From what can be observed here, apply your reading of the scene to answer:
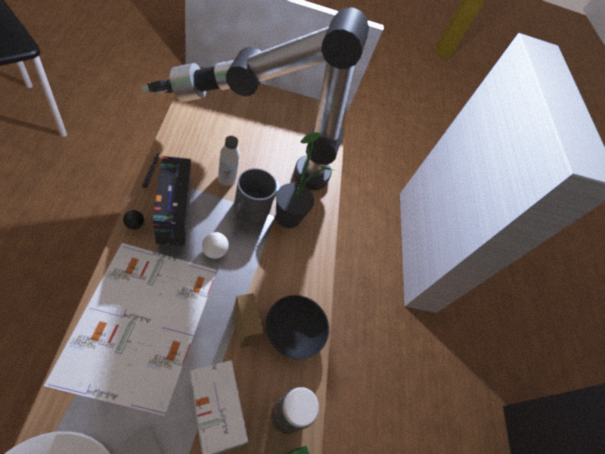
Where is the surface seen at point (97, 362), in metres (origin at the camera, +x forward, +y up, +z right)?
(0.705, -0.245, -0.371)

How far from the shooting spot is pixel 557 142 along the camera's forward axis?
3.615ft

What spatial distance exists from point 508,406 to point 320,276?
128.8cm

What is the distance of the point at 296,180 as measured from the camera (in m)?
1.04

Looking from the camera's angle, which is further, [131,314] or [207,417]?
[131,314]

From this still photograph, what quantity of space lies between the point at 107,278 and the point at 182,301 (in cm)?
15.8

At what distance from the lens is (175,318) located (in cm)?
77.7

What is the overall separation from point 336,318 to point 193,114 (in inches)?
41.66

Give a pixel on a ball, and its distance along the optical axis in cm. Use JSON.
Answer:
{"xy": [215, 245], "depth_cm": 82.5}

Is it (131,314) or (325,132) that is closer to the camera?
(131,314)

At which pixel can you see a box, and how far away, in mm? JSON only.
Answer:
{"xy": [218, 408], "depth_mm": 645}

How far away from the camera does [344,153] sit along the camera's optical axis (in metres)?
2.28

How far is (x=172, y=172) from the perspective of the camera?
848 millimetres

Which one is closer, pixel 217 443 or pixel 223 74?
pixel 217 443

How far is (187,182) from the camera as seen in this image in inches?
33.15

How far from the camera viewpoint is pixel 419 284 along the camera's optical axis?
1.73 meters

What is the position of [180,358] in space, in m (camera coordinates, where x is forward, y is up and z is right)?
(0.741, -0.250, -0.233)

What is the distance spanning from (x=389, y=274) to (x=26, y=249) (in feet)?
5.16

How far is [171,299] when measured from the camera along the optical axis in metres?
0.80
